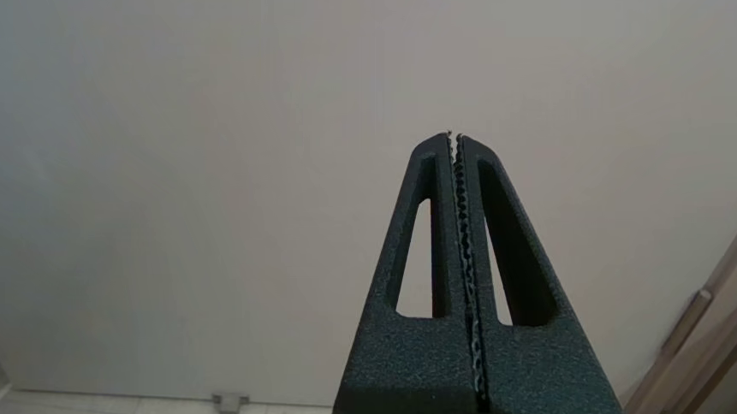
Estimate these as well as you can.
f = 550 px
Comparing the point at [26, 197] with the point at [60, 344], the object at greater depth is the point at [60, 344].
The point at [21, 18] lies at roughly 46.8 cm from the camera.
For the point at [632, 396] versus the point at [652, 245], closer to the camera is the point at [652, 245].
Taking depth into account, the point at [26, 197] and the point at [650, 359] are 80.9 cm apart.
